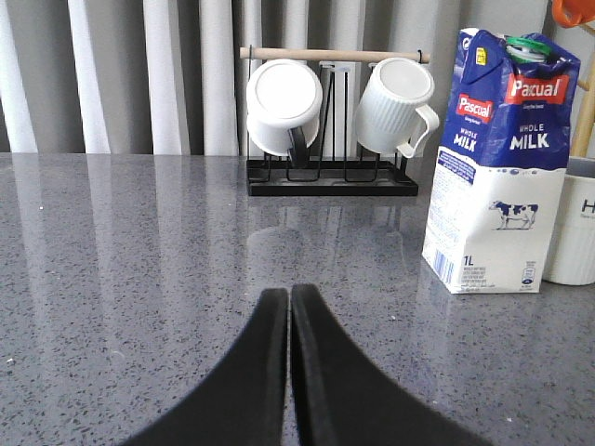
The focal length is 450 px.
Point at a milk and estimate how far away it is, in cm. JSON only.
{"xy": [498, 176], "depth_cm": 33.1}
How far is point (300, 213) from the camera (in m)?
0.525
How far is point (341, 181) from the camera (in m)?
0.629
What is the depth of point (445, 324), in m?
0.328
